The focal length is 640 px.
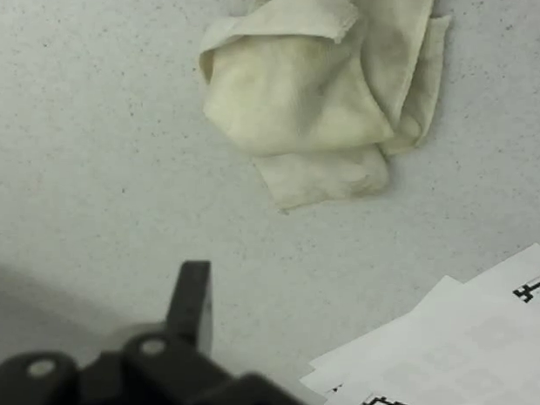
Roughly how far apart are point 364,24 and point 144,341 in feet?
0.971

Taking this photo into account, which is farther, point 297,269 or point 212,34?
point 297,269

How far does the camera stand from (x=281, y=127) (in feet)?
1.250

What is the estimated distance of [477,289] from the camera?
537 millimetres

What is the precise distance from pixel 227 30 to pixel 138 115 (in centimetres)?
11.3

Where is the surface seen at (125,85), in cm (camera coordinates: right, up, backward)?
(-10.4, 8.4, -45.7)

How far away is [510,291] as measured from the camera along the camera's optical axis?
1.748 feet

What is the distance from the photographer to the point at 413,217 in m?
0.498

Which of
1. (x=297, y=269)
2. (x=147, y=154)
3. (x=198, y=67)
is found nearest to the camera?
(x=198, y=67)

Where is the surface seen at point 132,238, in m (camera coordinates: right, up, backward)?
(-0.120, -0.031, -0.557)

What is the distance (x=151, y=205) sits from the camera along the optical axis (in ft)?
1.731

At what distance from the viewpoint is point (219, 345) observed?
64.0cm

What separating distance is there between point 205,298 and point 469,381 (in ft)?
1.755

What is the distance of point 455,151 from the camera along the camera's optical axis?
0.455 meters

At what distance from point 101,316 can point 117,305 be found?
0.089ft

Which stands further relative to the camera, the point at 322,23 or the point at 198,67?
the point at 198,67

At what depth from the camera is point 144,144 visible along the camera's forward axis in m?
0.488

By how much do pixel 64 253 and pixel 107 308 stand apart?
3.09 inches

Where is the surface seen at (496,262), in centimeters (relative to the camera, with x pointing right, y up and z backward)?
(18.1, -4.8, -51.6)

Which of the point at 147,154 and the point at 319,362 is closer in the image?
the point at 147,154

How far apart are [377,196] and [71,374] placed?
40.1 cm

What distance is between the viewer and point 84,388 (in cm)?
11.1

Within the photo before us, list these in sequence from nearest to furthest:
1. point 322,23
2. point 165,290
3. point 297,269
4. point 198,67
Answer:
1. point 322,23
2. point 198,67
3. point 297,269
4. point 165,290
